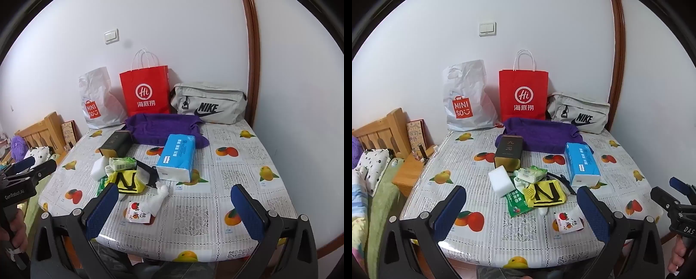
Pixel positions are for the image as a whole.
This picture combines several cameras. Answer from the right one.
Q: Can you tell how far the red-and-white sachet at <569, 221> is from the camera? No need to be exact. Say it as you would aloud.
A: twenty-seven centimetres
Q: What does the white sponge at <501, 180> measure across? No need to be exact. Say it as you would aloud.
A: five centimetres
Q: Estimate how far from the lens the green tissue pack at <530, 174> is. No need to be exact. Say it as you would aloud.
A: thirty-two centimetres
